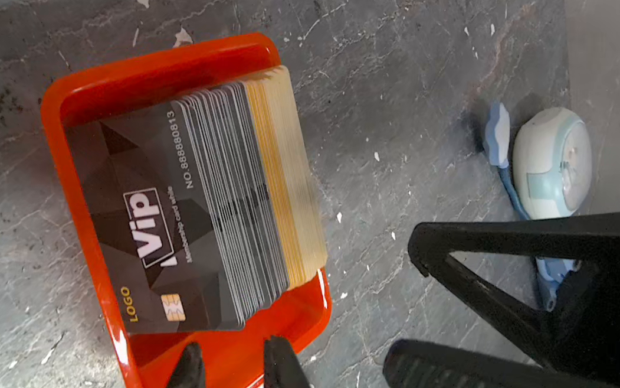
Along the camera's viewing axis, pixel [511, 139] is 42.5 cm out.
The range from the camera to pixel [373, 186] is 28.3 cm.
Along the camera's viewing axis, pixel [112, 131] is 13.7 cm out.
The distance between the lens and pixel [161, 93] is 14.6 cm.
